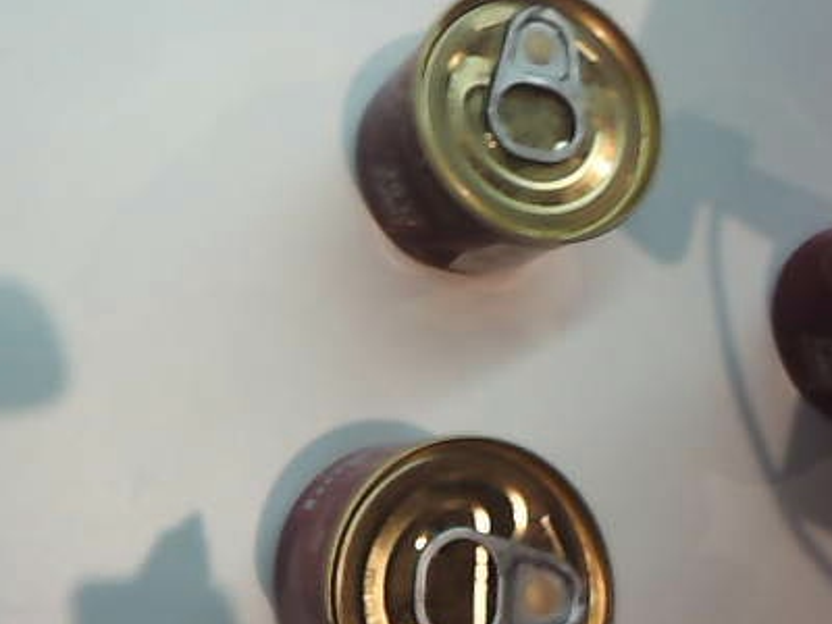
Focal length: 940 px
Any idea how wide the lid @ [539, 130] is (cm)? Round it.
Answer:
approx. 5 centimeters
